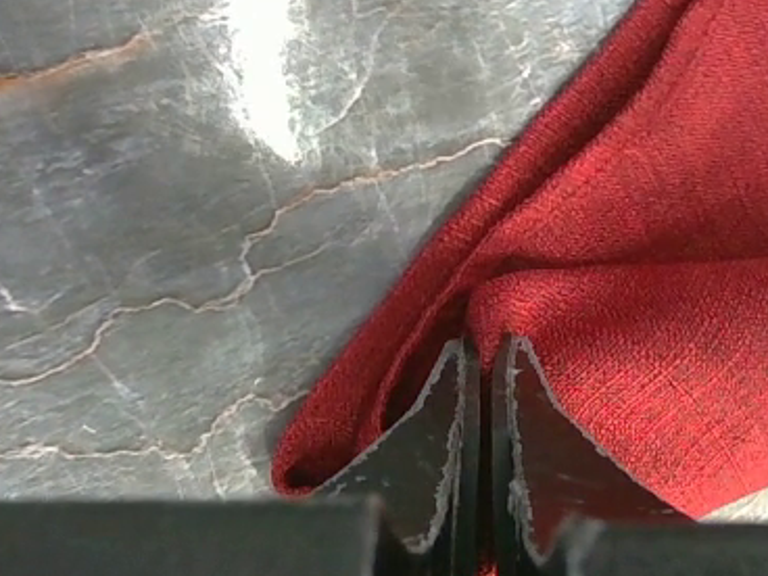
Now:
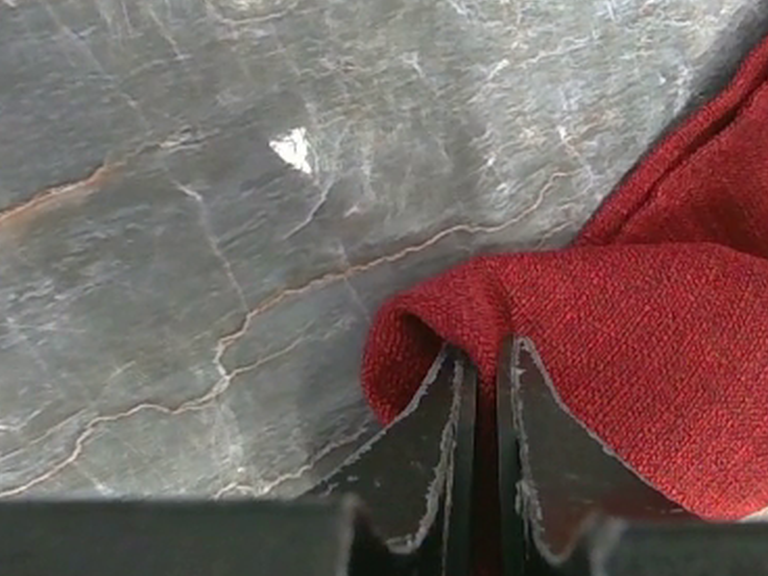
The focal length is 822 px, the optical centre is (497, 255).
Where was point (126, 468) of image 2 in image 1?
[144, 367]
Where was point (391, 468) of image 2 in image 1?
on the gripper
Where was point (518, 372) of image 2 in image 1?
on the gripper
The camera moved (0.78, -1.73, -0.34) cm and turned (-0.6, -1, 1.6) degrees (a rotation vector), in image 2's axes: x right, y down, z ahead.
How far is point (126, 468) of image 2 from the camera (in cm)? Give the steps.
Match in image 1: (144, 367)
Lens distortion: small
Without the rotation = (144, 367) rotated by (0.6, 1, -1.6) degrees = (164, 367)
Disparity in y = 367 − 468 = -101 px
Pixels from centre = 367 − 255 = 112 px
Depth = (focal length × move down − pixels from centre × move ahead) ÷ disparity = (822 × (-1.73) − 112 × (-0.34)) ÷ (-101) = (-1422.06 − (-38.08)) ÷ (-101) = -1383.98 ÷ (-101) = 13.7 cm
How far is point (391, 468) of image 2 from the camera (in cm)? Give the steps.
Match in image 1: it moves with the camera, so can't triangulate
Depth by eye ≈ 8.8 cm
